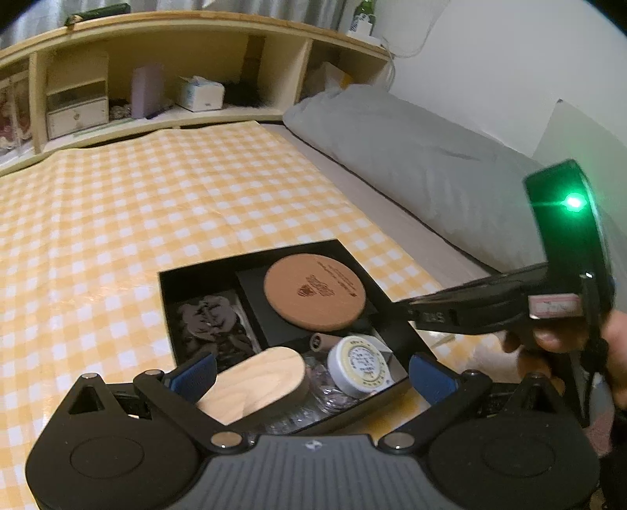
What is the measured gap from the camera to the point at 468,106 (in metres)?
0.649

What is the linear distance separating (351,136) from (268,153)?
0.622ft

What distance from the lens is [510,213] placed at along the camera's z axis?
41.7 cm

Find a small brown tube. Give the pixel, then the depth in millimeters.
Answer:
(325,339), 241 millimeters

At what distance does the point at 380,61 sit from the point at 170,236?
94.3 centimetres

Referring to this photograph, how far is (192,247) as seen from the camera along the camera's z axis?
0.359 m

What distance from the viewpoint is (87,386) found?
7.2 cm

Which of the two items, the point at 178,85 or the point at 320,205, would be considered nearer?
the point at 320,205

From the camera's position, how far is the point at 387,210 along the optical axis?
0.555 meters

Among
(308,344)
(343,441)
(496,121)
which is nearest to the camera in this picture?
(343,441)

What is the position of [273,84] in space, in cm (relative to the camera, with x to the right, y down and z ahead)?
(-12.4, -62.9, 75.2)

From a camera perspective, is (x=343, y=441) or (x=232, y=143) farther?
(x=232, y=143)

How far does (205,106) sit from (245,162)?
30.0 cm

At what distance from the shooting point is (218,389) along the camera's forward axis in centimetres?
20.1

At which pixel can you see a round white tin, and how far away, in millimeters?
(359, 362), 223 millimeters

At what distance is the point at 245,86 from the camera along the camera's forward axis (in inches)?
29.87

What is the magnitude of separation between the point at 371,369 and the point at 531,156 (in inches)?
29.81

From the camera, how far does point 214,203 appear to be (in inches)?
16.86

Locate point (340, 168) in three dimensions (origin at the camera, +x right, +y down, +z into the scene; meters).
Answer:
(0.062, -0.266, 0.626)
